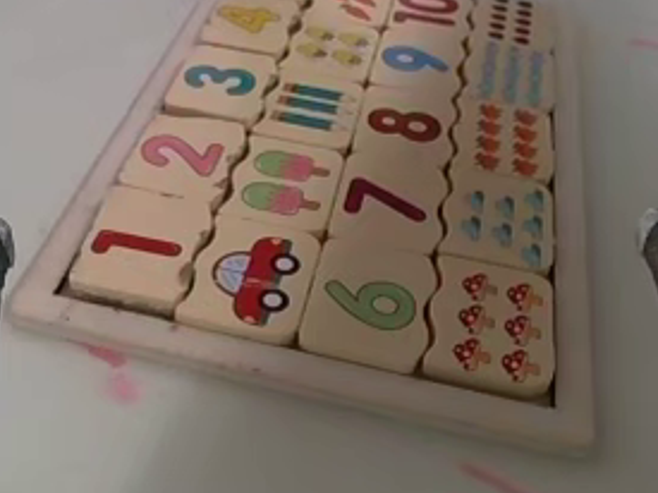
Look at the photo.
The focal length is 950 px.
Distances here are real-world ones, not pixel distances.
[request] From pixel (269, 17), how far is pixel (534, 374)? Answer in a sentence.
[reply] I'd say 160mm.
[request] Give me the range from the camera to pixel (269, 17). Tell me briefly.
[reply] Around 315mm.
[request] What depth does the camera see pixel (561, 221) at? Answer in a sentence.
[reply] Its depth is about 257mm.
